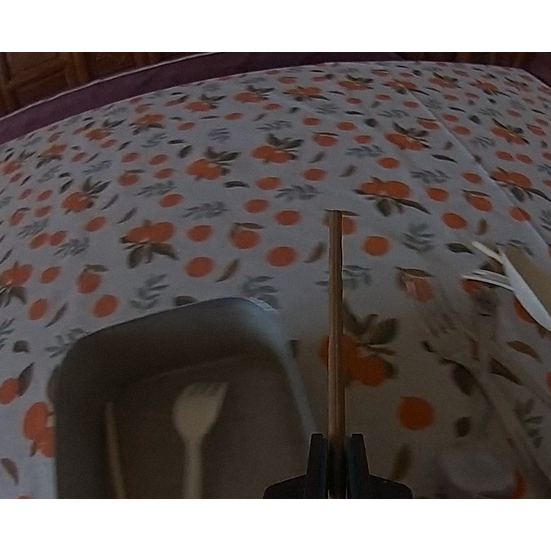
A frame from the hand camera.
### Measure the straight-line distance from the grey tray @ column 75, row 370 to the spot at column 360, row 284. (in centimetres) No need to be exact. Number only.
19

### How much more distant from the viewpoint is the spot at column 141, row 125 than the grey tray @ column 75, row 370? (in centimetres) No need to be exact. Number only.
31

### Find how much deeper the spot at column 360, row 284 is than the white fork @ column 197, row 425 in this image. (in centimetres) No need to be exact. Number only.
8

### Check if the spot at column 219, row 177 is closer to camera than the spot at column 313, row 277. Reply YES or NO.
NO.

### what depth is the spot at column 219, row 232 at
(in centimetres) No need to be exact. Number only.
34

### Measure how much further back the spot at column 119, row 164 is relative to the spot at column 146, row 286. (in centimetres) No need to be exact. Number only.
14

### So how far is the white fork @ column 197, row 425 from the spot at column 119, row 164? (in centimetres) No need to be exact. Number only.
34

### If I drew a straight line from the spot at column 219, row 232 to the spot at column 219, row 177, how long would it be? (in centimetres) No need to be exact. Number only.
8

